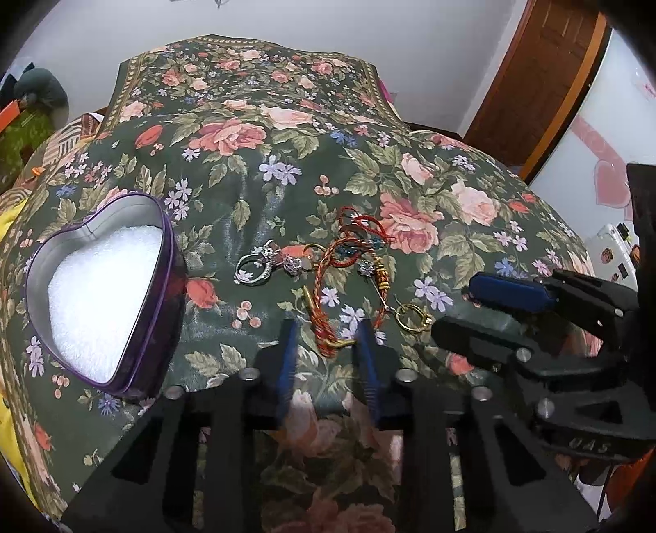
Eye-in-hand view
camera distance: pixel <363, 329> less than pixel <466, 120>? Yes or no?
yes
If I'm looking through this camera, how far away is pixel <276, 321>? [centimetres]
about 12.4 centimeters
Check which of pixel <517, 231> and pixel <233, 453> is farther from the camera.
pixel <517, 231>
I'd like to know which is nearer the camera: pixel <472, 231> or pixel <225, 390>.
pixel <225, 390>
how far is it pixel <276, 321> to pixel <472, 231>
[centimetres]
about 16.0 centimeters
